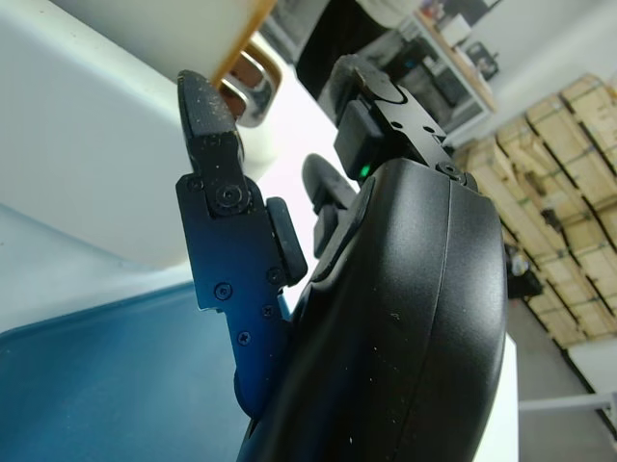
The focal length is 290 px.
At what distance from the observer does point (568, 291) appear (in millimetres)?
2698

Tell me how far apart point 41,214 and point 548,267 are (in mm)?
3656

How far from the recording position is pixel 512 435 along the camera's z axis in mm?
462

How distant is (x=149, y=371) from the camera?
0.212 metres

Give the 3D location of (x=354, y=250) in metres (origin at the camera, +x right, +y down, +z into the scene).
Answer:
(0.012, 0.005, 0.067)

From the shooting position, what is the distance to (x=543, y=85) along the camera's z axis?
2.667 metres

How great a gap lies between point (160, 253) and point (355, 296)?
0.200 meters

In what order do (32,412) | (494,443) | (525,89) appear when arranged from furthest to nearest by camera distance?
(525,89)
(494,443)
(32,412)

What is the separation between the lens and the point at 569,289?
2690 mm

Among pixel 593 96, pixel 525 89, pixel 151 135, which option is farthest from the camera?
pixel 525 89

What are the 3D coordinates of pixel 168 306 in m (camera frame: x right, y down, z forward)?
(-0.109, 0.065, 0.239)

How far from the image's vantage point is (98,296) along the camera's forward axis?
0.215 m

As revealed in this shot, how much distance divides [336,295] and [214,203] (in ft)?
0.128

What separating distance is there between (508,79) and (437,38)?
972 millimetres

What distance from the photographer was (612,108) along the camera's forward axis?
2.275 metres

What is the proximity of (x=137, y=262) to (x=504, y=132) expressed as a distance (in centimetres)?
351.0

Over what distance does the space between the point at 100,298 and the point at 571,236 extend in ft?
11.765

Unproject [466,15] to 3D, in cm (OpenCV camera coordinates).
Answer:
(150.3, -191.8, 259.6)

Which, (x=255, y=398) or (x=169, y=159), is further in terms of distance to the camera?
(x=169, y=159)

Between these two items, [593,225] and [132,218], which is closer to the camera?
[132,218]

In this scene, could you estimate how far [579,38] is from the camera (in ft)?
8.020

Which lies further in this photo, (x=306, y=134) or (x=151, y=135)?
(x=306, y=134)

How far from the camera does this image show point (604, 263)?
8.139 feet
